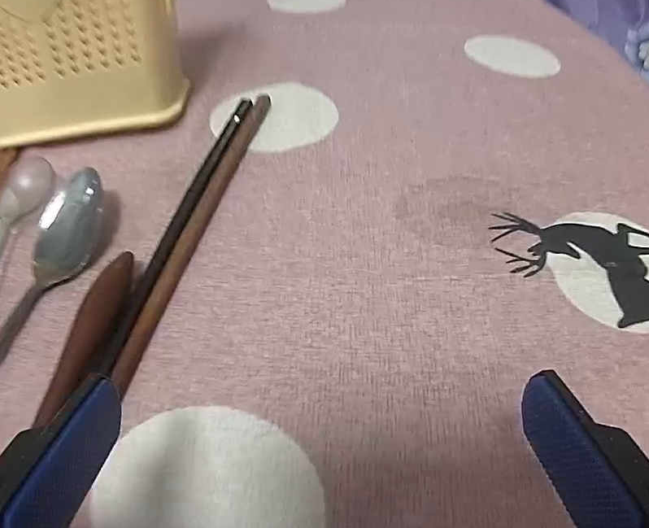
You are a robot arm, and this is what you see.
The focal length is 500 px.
camera range to the surface at <568, 12> (metres): 0.638
camera range to the holder @ <51, 19> (metres): 0.206
camera range to the surface at <436, 175> (metres): 0.230
